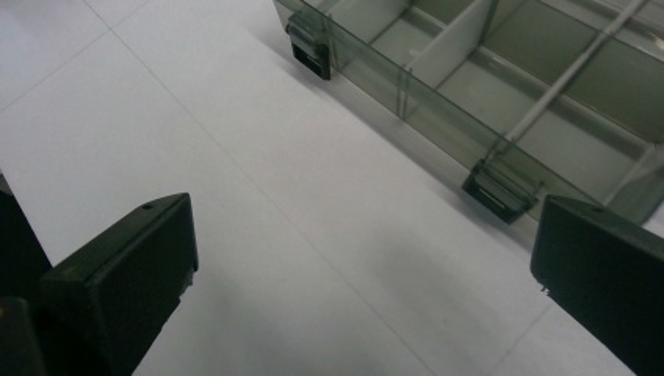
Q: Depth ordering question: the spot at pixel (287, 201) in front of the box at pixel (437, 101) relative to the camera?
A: no
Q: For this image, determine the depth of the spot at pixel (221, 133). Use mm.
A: 194 mm or so.
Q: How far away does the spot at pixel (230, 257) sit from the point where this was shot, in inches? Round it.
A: Its depth is about 7 in.
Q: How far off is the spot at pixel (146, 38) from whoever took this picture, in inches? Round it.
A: It's 9 in away.
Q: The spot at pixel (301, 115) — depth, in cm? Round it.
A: The spot at pixel (301, 115) sits about 19 cm away.
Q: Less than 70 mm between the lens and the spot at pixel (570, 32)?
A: no
